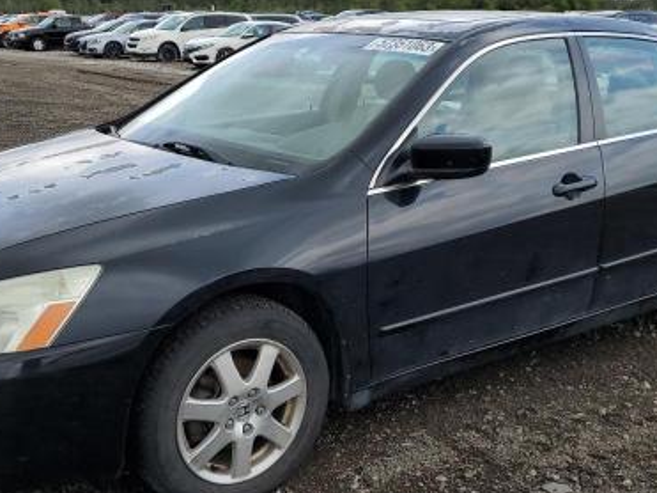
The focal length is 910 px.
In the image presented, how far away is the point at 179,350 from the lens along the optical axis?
9.06 ft

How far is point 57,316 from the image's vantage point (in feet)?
8.53

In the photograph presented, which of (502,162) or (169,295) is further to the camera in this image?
(502,162)

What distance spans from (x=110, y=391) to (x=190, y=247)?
1.63ft

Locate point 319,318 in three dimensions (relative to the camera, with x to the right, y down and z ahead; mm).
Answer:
(-31, 248, 3126)

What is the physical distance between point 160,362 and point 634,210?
2.36 m

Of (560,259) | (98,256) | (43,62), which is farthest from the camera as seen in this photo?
(43,62)

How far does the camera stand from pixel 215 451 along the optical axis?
2926 millimetres

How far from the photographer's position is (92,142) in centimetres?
396

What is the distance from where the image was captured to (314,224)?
3.04 meters

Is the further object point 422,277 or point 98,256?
point 422,277

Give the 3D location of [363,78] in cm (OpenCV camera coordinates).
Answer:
(14, -68, 370)

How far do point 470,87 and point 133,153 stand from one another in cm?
137

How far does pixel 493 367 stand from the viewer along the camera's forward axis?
13.9ft

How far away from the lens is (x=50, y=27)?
38.0 m

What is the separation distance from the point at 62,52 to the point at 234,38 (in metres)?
12.5

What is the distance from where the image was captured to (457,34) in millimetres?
3746

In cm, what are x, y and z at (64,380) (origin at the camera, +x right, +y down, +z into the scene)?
(-76, 39, 260)

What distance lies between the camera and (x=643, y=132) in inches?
165

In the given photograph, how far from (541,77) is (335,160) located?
1.17 meters

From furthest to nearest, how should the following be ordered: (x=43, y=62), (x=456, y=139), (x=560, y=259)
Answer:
1. (x=43, y=62)
2. (x=560, y=259)
3. (x=456, y=139)

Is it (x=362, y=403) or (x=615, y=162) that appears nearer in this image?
(x=362, y=403)

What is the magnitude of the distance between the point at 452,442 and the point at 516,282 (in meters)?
0.68
